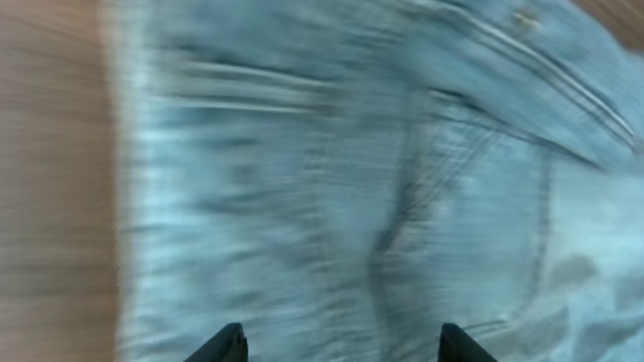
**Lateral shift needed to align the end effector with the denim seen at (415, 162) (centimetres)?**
Estimate: 3.3 centimetres to the right.

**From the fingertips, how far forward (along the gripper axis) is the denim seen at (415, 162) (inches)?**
That'd be 4.4 inches.

